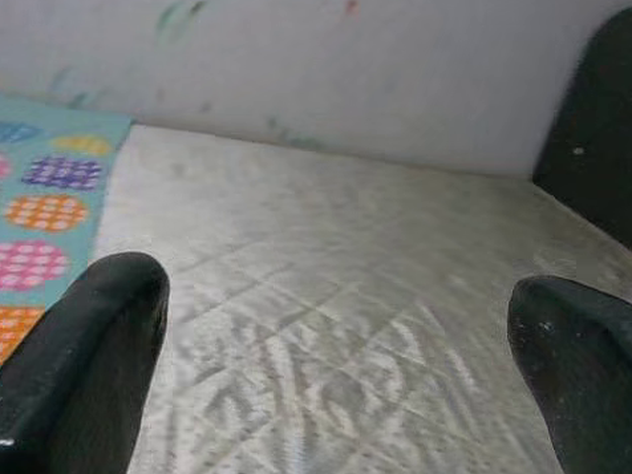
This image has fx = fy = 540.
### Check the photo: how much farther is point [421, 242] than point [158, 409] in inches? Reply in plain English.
Estimated 21.9 inches.

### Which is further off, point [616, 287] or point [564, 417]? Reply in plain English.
Point [616, 287] is the farther one.

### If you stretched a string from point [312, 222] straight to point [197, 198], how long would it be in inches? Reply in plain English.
About 9.2 inches apart.

